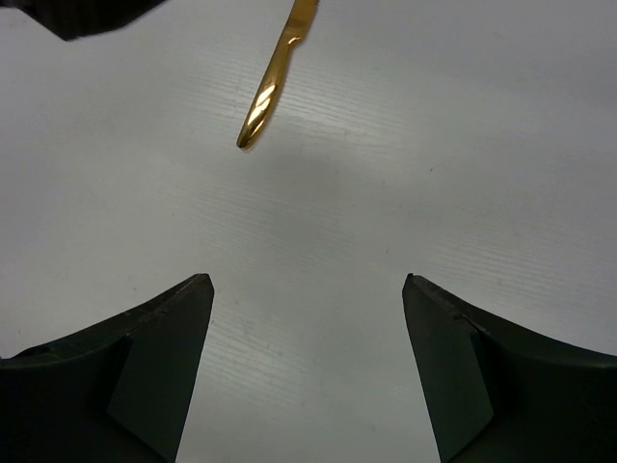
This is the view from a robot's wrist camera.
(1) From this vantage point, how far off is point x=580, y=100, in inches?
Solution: I'd say 10.3 in.
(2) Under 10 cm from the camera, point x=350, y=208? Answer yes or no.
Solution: no
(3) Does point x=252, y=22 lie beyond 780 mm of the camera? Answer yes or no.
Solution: no
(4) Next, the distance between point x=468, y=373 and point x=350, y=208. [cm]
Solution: That's roughly 21.1 cm.
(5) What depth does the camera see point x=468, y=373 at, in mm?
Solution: It's about 87 mm away.
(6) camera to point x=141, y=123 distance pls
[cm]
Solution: Somewhere near 34.0 cm.
